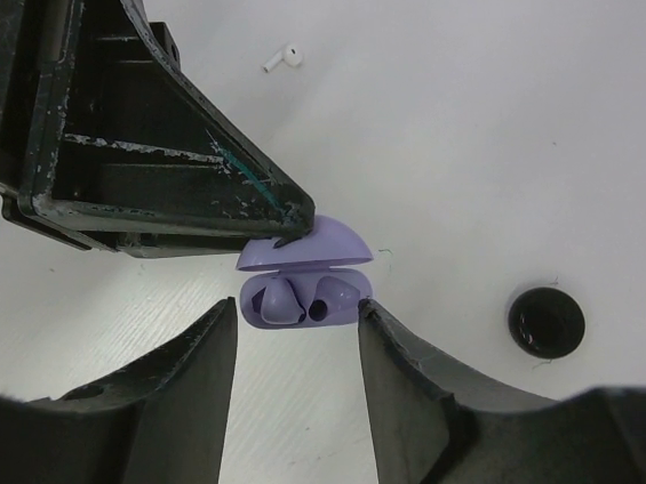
Q1. Out of the black disc and the lid, which one is the farther away?
A1. The black disc

Q2. For the log: distance between the lid at (305, 244) and the black disc at (545, 322)? No need to be exact.
A2. 23 cm

Q3. For my lab report, what is the width of the black disc? No need to be exact.
A3. 5 cm

Q4. How distant is the table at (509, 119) from the white earbud at (284, 59)? No need to be exact.
A4. 18 cm

